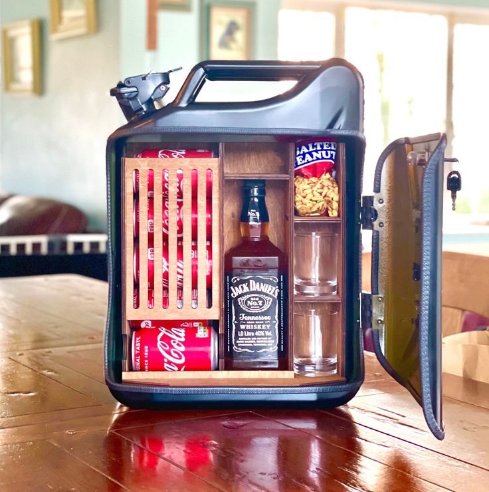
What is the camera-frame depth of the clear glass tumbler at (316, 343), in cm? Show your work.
Opposite edges: (316, 302), (316, 376)
True span across the view ≈ 7.9 cm
Apparent span = 376 - 302 = 74 px
Focal length ≈ 770 px
Depth = focal length · true span / apparent span = 770 · 7.9 / 74 = 82.2 cm
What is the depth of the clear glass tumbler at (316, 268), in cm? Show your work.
Opposite edges: (317, 231), (317, 296)
True span across the view ≈ 7.0 cm
Apparent span = 296 - 231 = 65 px
Depth = focal length · true span / apparent span = 770 · 7.0 / 65 = 82.9 cm
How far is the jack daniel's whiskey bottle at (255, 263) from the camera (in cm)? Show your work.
Opposite edges: (256, 180), (255, 369)
True span across the view ≈ 19.9 cm
Apparent span = √((256 - 255)² + (369 - 180)²) = 189 px
Depth = focal length · true span / apparent span = 770 · 19.9 / 189 = 81.1 cm
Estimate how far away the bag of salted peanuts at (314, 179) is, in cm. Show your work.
Opposite edges: (317, 141), (316, 216)
True span across the view ≈ 7.9 cm
Apparent span = √((317 - 316)² + (216 - 141)²) = 75 px
Depth = focal length · true span / apparent span = 770 · 7.9 / 75 = 81.1 cm
